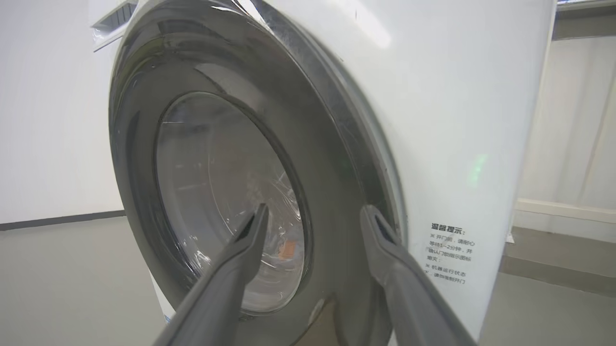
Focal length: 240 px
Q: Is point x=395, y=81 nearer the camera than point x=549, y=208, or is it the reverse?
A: point x=395, y=81
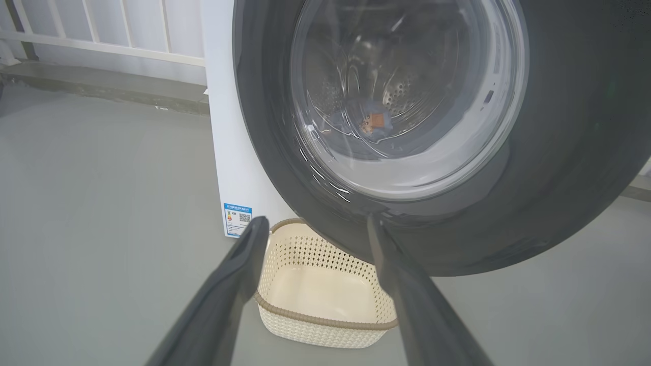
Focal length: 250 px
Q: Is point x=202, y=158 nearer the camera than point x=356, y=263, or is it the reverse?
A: point x=356, y=263
